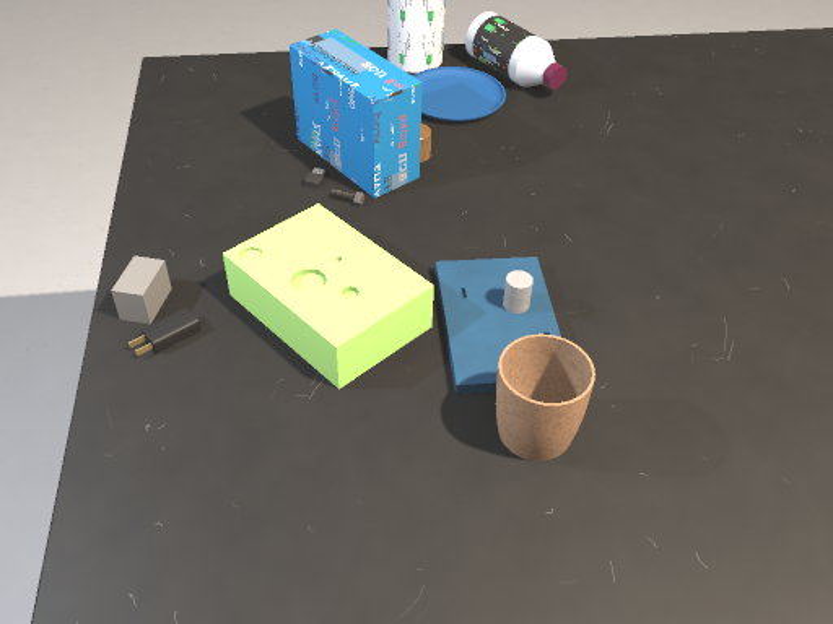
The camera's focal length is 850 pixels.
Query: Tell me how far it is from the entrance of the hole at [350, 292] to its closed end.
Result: 6 mm
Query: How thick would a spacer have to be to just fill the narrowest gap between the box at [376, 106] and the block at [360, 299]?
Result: 96 mm
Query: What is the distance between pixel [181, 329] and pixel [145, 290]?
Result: 49 mm
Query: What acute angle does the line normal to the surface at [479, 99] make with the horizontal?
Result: 90°
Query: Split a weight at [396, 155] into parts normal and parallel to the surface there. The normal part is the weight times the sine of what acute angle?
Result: 0°
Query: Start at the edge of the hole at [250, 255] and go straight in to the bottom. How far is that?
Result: 3 mm
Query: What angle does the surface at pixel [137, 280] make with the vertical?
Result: 90°
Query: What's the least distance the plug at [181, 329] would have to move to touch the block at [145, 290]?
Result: 14 mm
